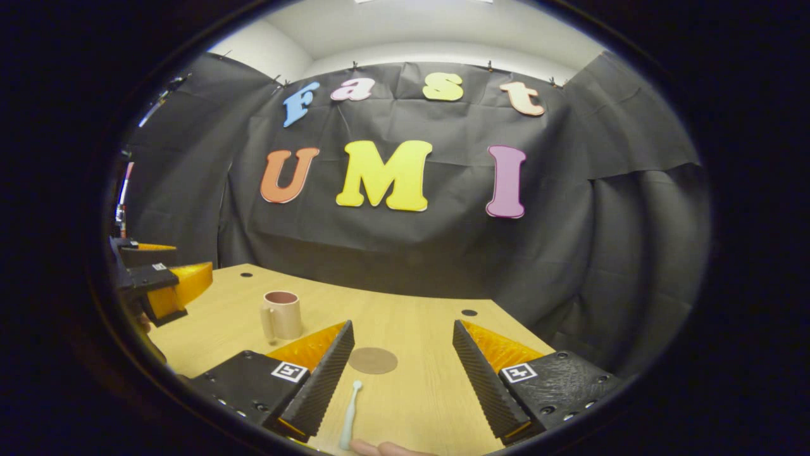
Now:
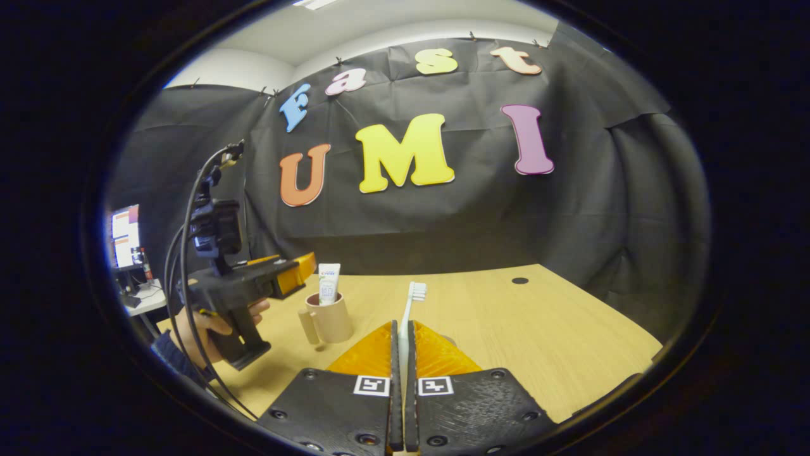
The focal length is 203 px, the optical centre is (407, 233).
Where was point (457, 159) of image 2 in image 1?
[433, 191]
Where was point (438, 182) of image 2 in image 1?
[411, 209]
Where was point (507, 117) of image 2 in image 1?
[492, 157]
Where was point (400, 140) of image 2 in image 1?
[385, 161]
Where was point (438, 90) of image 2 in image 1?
[435, 118]
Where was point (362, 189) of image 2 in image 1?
[338, 200]
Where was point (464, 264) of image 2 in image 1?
[418, 288]
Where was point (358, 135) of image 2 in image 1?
[347, 147]
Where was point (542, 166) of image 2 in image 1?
[512, 210]
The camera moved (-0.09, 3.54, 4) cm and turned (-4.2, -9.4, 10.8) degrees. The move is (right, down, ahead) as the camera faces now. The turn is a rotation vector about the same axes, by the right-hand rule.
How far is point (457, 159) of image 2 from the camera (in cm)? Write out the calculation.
In image 1: (433, 191)
Lens distortion: too large to triangulate
Depth ≈ 64.7 cm
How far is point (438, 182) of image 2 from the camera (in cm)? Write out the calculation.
In image 1: (411, 209)
Lens distortion: too large to triangulate
Depth ≈ 67.8 cm
